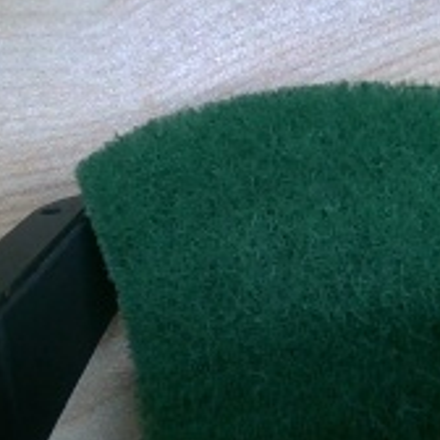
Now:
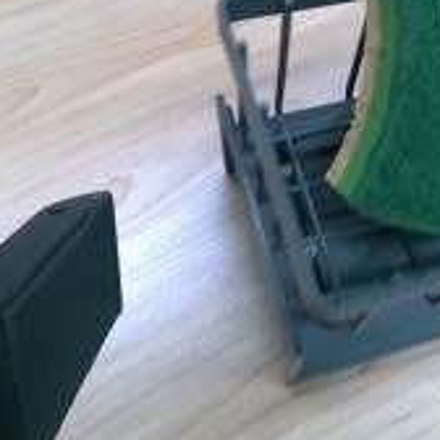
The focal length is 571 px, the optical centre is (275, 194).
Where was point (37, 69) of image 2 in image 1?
out of view
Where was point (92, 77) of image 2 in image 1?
out of view
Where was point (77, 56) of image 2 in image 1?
out of view
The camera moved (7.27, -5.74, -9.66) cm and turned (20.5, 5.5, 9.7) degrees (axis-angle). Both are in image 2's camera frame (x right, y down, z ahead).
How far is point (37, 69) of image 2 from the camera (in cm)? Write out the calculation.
Match in image 1: out of view, so can't triangulate
Estimated depth ≈ 26.4 cm
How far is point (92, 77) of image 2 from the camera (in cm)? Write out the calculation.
Match in image 1: out of view, so can't triangulate
Estimated depth ≈ 26.4 cm
